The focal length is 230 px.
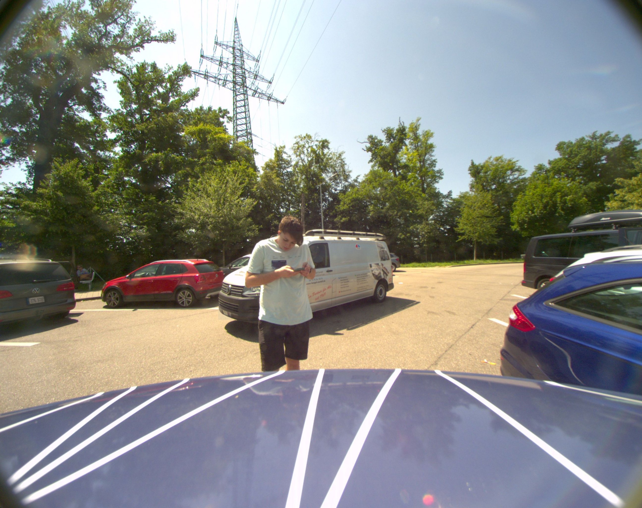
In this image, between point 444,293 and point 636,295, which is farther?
point 444,293

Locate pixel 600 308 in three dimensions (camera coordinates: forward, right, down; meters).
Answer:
(1.40, 1.73, 0.33)

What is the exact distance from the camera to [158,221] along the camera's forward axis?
1980cm

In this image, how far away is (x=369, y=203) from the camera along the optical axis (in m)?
29.9

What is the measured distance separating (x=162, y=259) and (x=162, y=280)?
52.9ft

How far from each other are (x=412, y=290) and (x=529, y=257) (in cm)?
394

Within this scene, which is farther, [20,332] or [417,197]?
[417,197]

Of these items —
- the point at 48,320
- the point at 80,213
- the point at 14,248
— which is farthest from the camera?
the point at 14,248

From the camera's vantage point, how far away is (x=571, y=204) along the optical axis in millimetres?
22795

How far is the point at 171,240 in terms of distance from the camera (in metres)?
20.3

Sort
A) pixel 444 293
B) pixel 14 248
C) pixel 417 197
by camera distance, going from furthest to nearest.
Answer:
pixel 417 197 > pixel 14 248 > pixel 444 293

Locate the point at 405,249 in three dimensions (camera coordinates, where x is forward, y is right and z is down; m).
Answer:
(30.94, 11.36, -0.99)

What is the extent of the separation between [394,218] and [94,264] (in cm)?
2897

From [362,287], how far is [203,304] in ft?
18.9

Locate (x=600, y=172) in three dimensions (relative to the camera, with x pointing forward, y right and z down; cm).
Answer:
(4453, 5501, -1653)

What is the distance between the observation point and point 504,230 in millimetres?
35809

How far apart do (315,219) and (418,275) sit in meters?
17.2

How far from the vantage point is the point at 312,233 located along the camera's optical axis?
28.5 meters

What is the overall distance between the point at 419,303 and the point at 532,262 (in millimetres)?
3595

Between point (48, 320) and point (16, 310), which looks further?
point (48, 320)

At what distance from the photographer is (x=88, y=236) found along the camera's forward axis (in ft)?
40.0

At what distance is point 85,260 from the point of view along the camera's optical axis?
17555 mm

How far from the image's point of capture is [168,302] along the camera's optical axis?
6.80 meters
